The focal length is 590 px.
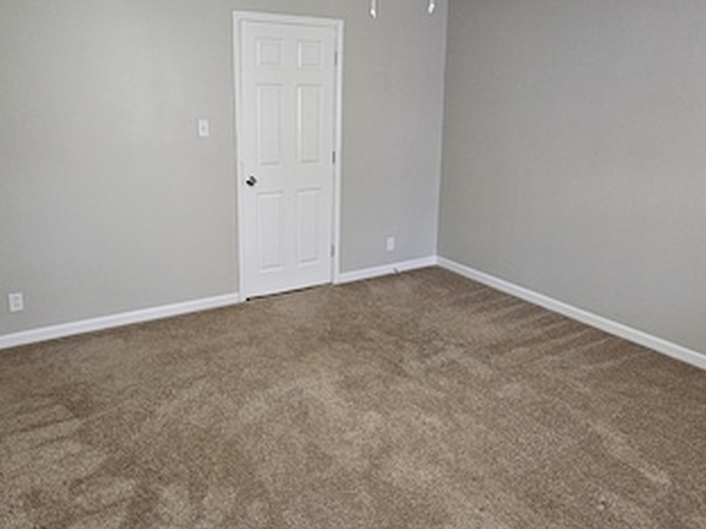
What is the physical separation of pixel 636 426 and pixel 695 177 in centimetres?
151

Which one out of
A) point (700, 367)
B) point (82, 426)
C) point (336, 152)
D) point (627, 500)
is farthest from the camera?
point (336, 152)

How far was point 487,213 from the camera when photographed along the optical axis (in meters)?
4.81

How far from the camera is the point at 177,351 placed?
371 cm

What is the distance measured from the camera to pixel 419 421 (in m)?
3.00

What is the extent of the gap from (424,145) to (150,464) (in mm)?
3408

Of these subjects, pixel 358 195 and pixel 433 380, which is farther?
pixel 358 195

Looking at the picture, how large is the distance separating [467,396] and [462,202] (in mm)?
2222

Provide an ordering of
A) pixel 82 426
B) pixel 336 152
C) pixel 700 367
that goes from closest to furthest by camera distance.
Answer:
pixel 82 426 < pixel 700 367 < pixel 336 152

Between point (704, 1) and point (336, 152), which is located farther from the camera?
point (336, 152)

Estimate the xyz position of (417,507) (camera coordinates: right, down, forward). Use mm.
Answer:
(259, 949, 2415)

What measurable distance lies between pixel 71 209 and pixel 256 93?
143 centimetres

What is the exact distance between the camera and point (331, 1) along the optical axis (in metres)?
4.25

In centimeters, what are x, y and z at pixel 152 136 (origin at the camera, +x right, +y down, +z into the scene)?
(-130, -85, 385)

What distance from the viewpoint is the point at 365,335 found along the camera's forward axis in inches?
156

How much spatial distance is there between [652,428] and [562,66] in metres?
2.42

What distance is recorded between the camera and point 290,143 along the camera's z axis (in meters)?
4.38

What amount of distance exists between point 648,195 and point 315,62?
8.10ft

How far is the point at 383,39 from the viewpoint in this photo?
4.56m

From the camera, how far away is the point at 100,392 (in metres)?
3.24

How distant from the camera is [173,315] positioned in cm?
423

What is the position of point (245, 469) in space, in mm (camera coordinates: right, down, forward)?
(-457, 867, 2634)

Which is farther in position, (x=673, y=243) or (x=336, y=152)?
(x=336, y=152)
